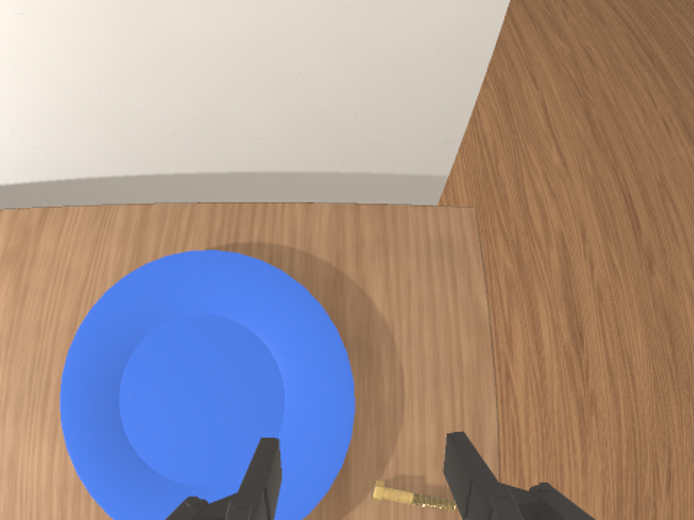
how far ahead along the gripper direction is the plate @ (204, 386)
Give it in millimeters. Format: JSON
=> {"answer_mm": 100}
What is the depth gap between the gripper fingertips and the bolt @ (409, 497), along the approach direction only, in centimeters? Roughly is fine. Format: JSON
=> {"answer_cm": 6}
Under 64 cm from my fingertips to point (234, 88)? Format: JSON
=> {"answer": true}
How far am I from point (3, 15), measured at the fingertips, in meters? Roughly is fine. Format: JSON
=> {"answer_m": 0.41}
